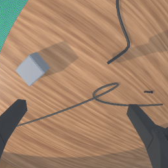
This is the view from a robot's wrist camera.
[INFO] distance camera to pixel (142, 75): 177 mm.
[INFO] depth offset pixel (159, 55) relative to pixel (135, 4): 30 mm.
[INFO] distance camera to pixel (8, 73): 167 mm.
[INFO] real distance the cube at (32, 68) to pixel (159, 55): 192 mm.
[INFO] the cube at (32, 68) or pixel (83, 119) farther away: Pixel (83, 119).
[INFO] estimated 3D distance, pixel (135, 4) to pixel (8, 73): 225 mm.
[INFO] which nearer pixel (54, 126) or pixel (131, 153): Pixel (54, 126).
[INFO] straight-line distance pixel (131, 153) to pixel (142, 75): 214 mm.
